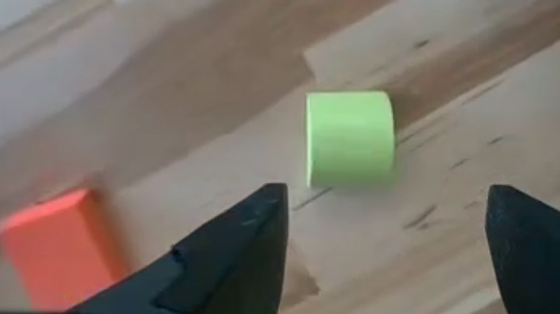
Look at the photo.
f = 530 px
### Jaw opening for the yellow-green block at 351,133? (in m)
0.029

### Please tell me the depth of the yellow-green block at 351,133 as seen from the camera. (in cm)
18.1

